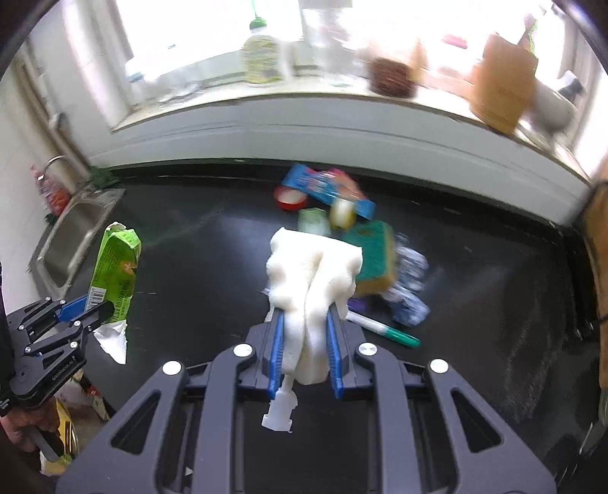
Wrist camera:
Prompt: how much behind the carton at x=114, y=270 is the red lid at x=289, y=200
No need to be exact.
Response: approximately 8 inches

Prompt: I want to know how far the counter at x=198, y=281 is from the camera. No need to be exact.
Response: approximately 13 inches

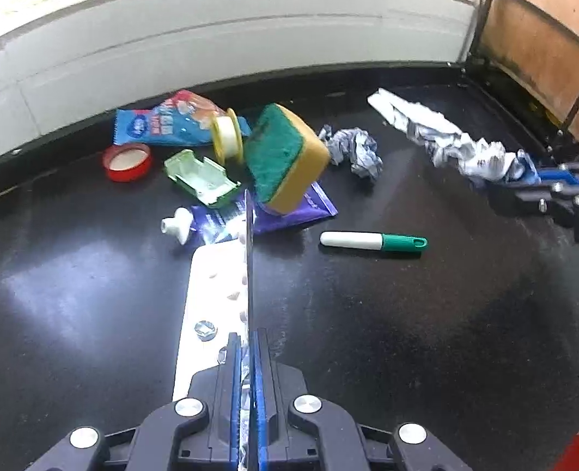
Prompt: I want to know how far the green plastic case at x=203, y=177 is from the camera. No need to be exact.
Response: approximately 11 inches

